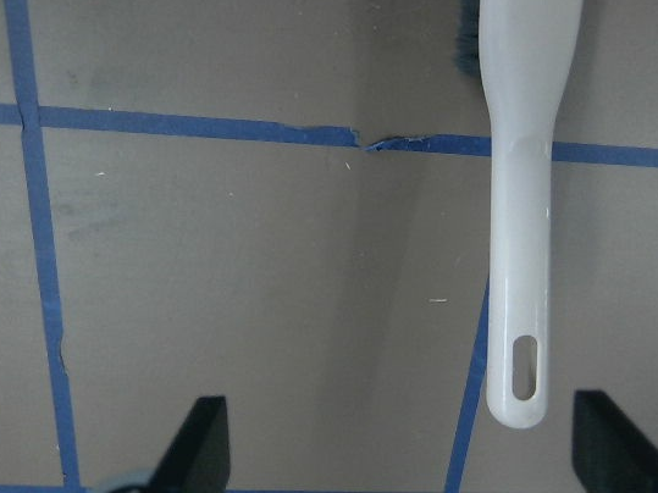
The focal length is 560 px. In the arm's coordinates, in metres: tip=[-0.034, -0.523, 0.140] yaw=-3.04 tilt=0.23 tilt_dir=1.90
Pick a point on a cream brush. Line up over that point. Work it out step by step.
Cream brush: pixel (524, 214)
Going straight down, the gripper lands at: (364, 228)
Gap right in the picture ≈ 0.059 m
Gap up in the picture ≈ 0.030 m
Picture right, in the arm's axes = (cos(yaw), sin(yaw)) = (cos(-3.04), sin(-3.04)) = (-0.995, -0.101)
Picture up, in the arm's axes = (-sin(yaw), cos(yaw)) = (0.101, -0.995)
Move = gap right · picture right + gap up · picture up = 0.059 · (-0.995, -0.101) + 0.030 · (0.101, -0.995) = (-0.056, -0.036) m
Goal = tip + move = (-0.034, -0.523) + (-0.056, -0.036) = (-0.090, -0.559) m
Distance to move = √((-0.056)² + (-0.036)²) = 0.067 m
Lined up to begin with (within 0.02 m)? 0.067 ≥ 0.02, so no
